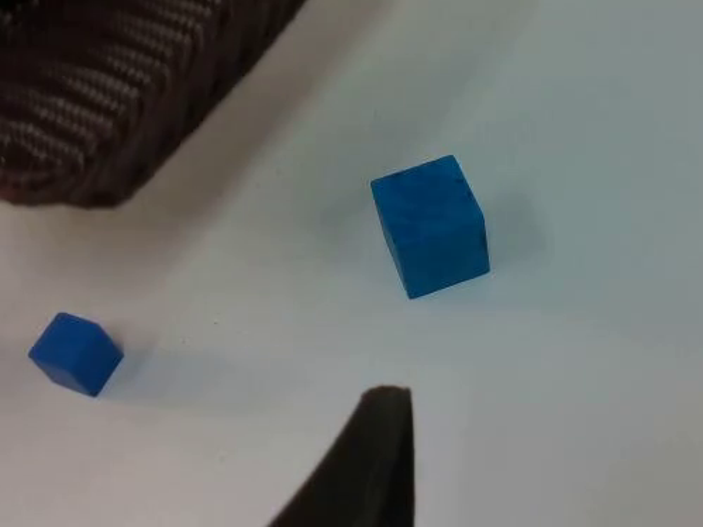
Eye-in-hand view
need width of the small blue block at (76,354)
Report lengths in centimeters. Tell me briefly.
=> The real-world width of the small blue block at (76,354) is close to 4.0 centimeters.
